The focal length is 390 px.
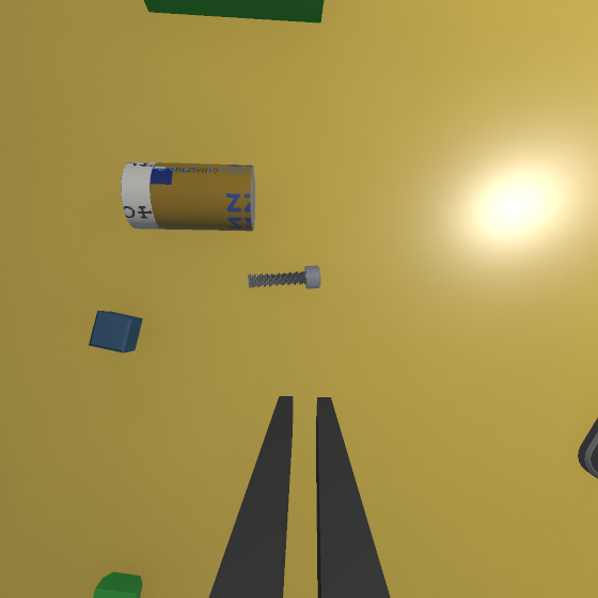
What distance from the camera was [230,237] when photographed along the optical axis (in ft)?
0.710

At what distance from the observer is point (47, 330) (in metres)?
0.210

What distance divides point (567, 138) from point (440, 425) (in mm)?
183

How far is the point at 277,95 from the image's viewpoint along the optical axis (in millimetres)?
221

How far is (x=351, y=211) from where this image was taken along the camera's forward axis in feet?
0.722

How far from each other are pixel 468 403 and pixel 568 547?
9.7 centimetres

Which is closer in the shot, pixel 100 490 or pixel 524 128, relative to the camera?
pixel 100 490

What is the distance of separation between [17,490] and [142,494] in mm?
65

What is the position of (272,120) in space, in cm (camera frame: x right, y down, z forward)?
(-1.5, -10.2, 22.1)

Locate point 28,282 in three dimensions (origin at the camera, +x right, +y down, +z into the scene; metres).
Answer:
(-0.147, -0.009, 0.210)

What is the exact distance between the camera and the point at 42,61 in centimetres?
21.6

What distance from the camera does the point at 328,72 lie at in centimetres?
22.3

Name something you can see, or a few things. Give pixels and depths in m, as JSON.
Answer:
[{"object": "bolt", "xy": [287, 278], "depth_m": 0.207}, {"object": "block", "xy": [115, 331], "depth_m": 0.194}, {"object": "battery", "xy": [189, 195], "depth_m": 0.184}]

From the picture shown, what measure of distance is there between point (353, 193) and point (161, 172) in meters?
0.103

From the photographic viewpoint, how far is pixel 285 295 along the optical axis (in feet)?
0.709

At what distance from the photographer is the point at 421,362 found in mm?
218
